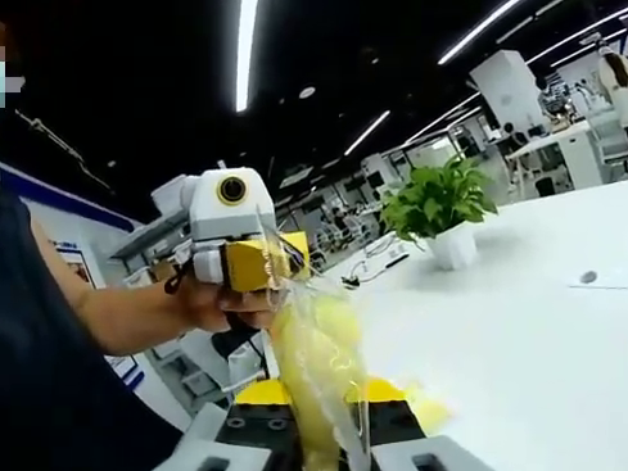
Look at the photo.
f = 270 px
front-most of pixel [170, 401], pixel [528, 303]: pixel [528, 303]
more remote of pixel [361, 163] and pixel [405, 190]: pixel [361, 163]
range to pixel [200, 357]: 4.2 ft
